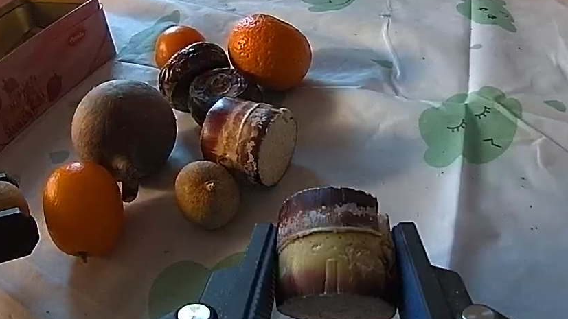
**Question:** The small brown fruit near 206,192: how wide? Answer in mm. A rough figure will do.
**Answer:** 27 millimetres

